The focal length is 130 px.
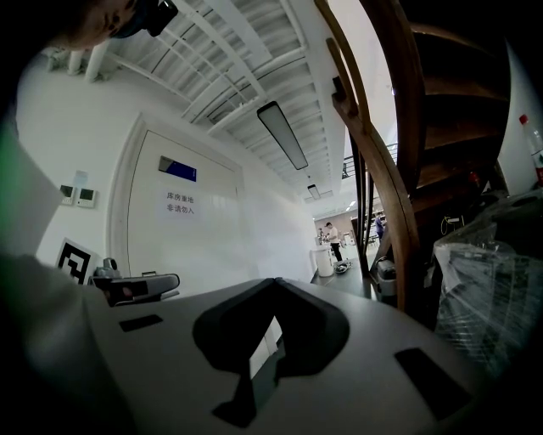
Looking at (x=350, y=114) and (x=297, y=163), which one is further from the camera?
(x=297, y=163)

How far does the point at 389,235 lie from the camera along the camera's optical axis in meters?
1.05

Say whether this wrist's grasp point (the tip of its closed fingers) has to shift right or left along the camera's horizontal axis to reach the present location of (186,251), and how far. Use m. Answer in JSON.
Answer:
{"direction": "left", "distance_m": 0.521}

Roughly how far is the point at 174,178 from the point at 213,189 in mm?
330

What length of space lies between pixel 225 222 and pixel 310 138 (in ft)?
5.67

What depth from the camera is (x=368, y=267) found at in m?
2.22

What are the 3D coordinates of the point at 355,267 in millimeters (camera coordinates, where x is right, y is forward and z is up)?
(2201, 3051, -1388)

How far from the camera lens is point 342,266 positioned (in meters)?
3.14

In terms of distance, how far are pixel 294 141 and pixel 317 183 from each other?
2.46 metres

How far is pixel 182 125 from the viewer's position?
798mm

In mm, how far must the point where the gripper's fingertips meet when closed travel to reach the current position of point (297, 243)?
2600

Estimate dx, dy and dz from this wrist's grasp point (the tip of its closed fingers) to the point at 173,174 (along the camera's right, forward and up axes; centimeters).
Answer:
(-65.5, 58.4, 32.8)

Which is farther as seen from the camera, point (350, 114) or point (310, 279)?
point (310, 279)

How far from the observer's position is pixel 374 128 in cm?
69.5

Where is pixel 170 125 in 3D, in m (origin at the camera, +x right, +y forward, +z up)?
(-0.795, 0.698, 0.699)

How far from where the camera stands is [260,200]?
165.5 cm

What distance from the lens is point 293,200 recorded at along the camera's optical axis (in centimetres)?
329.6

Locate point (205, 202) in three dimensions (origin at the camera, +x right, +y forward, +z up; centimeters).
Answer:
(-51.5, 88.8, 10.4)

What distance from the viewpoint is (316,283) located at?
2733 mm

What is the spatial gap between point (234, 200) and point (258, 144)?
1.03 metres

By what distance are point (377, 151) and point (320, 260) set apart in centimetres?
294.0

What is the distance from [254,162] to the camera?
1.80 metres

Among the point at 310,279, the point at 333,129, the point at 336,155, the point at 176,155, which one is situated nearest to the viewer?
the point at 176,155

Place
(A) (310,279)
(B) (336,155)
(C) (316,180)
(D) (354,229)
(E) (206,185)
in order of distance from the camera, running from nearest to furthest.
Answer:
(E) (206,185), (B) (336,155), (D) (354,229), (A) (310,279), (C) (316,180)

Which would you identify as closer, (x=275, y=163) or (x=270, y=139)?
(x=270, y=139)

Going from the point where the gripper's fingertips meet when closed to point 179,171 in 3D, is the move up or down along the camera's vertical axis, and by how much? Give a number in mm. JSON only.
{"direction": "up", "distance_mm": 364}

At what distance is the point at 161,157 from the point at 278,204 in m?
1.81
